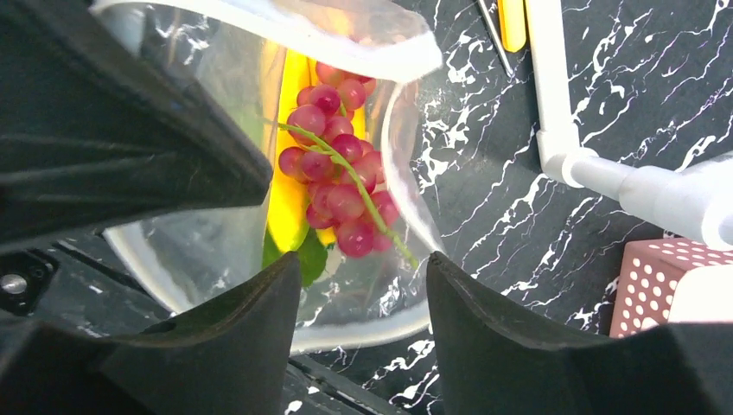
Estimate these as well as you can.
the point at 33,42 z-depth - 0.068 m.
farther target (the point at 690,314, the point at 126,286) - The point at 126,286.
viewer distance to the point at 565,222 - 0.376 m.
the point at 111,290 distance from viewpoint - 0.367 m.
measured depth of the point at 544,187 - 0.364 m.
